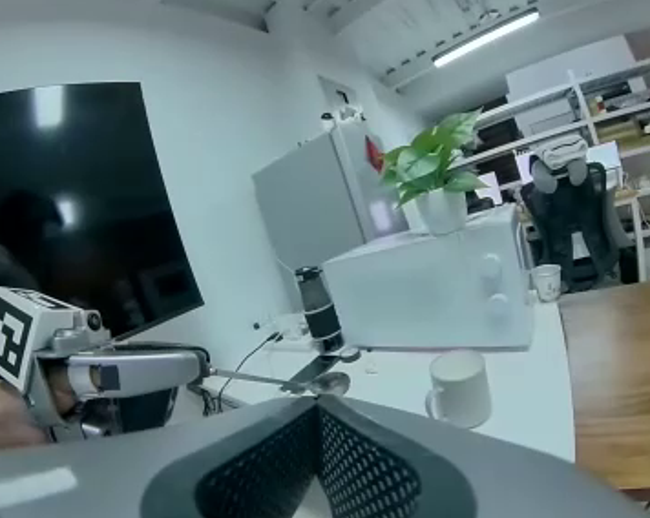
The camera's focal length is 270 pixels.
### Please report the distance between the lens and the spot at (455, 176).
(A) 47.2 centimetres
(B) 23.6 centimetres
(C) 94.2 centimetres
(A) 47.2 centimetres

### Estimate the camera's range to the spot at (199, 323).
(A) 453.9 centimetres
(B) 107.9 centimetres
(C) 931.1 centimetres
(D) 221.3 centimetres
(B) 107.9 centimetres

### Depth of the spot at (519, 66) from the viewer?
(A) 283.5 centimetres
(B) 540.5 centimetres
(A) 283.5 centimetres

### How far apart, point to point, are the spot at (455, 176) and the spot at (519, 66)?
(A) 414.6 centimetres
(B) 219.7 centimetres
(A) 414.6 centimetres

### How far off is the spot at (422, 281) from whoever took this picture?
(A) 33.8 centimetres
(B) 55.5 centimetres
(B) 55.5 centimetres

